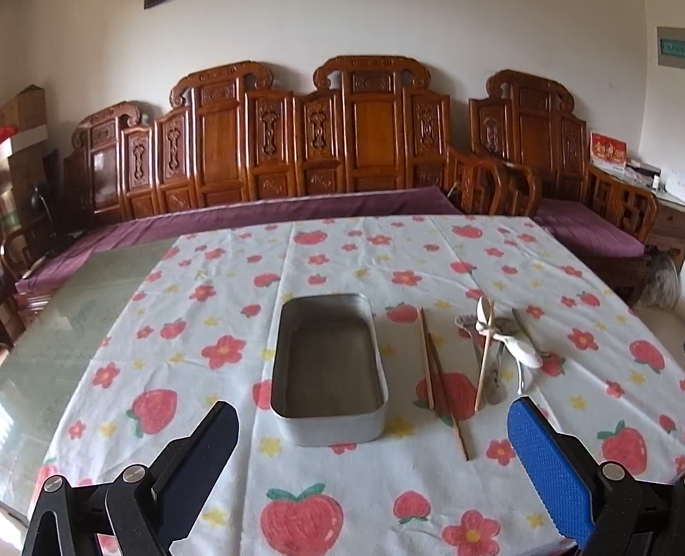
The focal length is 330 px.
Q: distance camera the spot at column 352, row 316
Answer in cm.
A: 48.7 centimetres
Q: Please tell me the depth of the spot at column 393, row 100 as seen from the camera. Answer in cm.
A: 133.0 centimetres
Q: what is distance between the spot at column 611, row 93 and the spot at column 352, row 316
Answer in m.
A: 2.037 metres
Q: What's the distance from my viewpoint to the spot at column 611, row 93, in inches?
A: 48.3 inches
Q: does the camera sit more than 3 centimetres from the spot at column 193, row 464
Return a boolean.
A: true
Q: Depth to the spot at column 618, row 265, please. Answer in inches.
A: 38.0 inches
